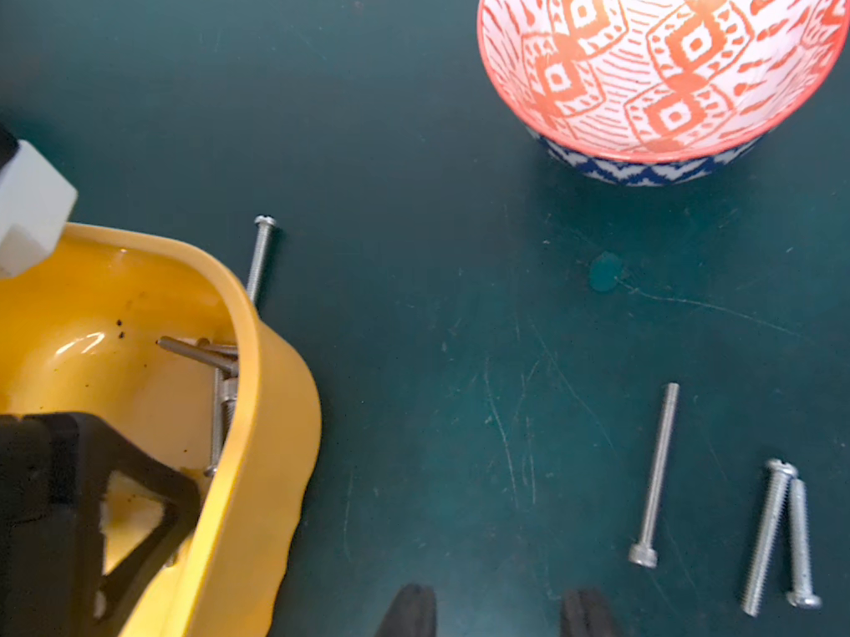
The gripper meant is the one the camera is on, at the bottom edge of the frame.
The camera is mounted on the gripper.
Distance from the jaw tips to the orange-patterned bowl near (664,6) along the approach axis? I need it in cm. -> about 19.9 centimeters
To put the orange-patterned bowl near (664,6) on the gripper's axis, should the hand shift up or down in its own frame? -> up
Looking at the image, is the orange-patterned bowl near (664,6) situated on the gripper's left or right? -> right
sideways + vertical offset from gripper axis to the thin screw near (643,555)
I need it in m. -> right 0.051 meters / down 0.058 meters
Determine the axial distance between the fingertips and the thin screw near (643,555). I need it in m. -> about 0.064 meters
